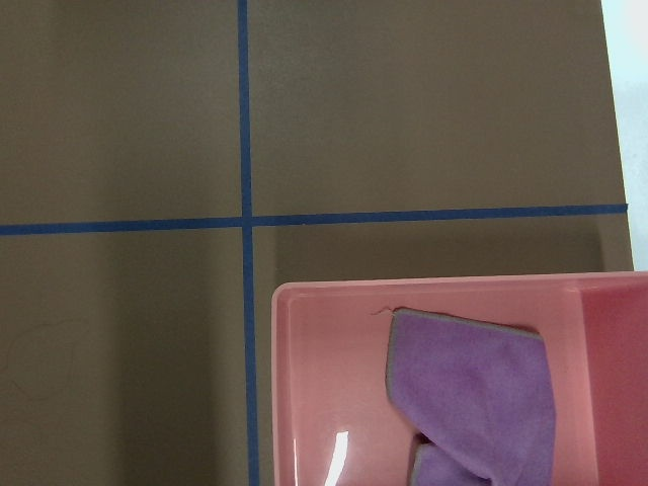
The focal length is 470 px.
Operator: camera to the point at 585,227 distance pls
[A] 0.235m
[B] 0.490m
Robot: B
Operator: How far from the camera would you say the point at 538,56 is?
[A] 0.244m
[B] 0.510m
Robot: B
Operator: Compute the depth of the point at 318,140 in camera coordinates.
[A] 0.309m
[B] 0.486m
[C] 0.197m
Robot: B
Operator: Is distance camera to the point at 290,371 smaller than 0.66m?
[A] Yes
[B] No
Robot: A
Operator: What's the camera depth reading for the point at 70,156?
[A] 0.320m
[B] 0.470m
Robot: B
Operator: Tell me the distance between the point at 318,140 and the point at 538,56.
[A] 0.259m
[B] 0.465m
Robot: A
